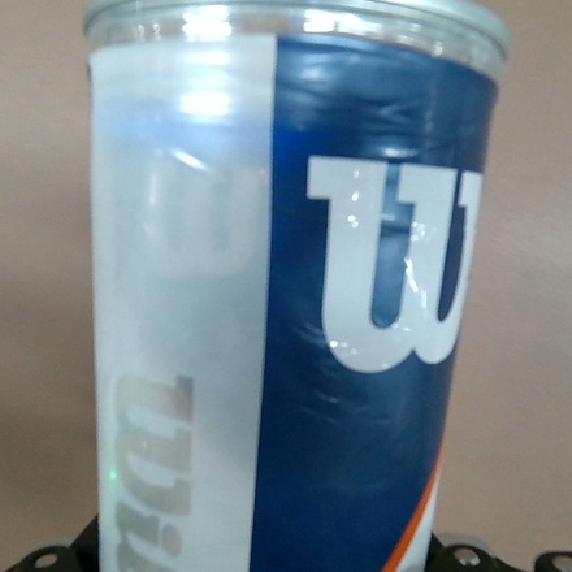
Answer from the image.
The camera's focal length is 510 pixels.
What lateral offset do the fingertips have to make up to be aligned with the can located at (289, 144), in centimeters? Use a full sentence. The lateral move that lines the hand up with the can located at (289, 144) is 0.9 centimetres to the right.
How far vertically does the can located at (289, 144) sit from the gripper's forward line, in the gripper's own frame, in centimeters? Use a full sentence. In the gripper frame, the vertical correction needed to align with the can located at (289, 144) is 9.4 centimetres up.
